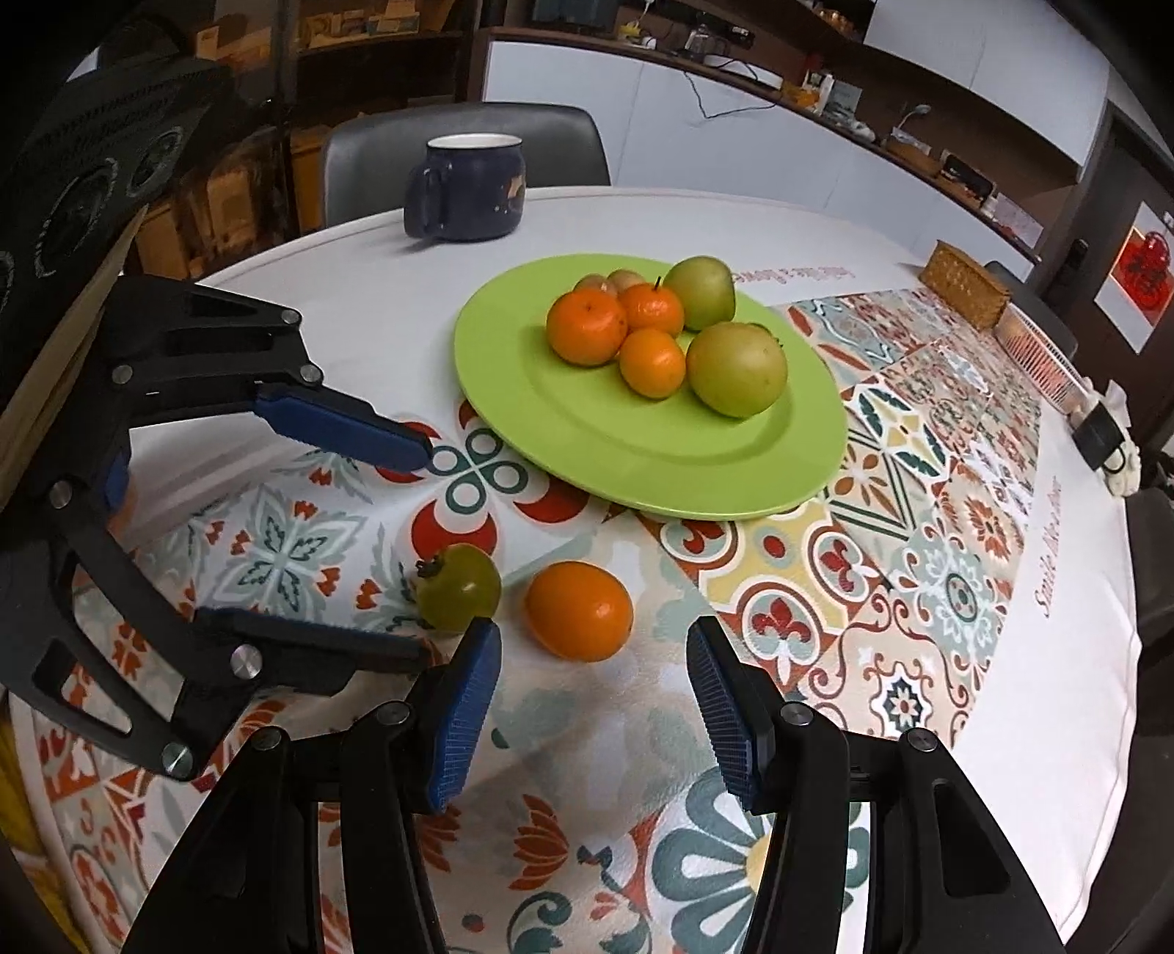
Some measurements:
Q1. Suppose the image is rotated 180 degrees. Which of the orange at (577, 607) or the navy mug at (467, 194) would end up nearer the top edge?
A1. the orange

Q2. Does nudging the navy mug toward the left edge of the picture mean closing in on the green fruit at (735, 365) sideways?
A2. no

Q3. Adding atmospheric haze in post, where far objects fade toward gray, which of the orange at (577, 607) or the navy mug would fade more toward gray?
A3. the navy mug

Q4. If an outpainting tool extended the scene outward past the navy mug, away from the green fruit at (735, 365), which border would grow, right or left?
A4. left

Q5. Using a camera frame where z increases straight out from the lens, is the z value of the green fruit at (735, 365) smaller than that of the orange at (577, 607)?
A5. no

